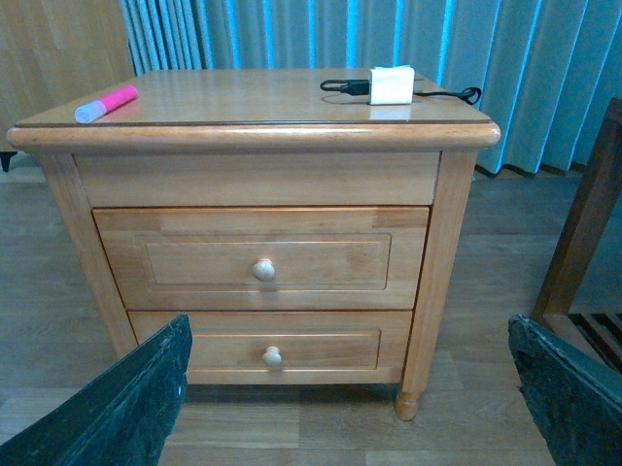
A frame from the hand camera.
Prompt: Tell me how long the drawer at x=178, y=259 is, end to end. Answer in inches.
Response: around 14.4 inches

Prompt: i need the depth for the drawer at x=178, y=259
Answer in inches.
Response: around 17.8 inches

